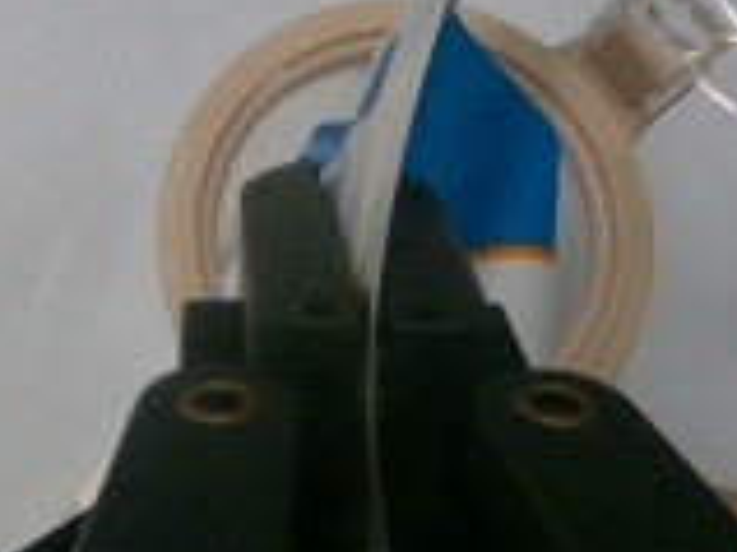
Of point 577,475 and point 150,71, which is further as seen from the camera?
point 150,71

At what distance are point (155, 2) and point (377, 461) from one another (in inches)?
7.90

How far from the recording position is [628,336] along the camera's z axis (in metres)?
0.163

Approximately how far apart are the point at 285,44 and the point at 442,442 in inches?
3.66

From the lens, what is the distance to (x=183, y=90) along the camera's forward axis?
25.7 centimetres

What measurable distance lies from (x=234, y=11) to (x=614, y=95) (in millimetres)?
126

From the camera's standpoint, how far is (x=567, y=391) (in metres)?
0.083

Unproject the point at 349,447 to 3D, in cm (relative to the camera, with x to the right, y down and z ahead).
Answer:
(-0.2, 1.5, 8.8)

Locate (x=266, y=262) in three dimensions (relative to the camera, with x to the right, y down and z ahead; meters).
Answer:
(-0.010, -0.001, 0.097)

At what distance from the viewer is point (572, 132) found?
16.8 centimetres

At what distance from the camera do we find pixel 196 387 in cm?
8.0

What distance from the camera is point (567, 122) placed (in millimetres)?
168

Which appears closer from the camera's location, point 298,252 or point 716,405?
point 298,252

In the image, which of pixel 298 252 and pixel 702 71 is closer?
pixel 298 252

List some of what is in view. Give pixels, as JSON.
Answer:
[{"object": "tape ring", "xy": [220, 183]}]

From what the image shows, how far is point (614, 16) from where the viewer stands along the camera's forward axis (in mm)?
163

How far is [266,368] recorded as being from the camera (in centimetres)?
8.5
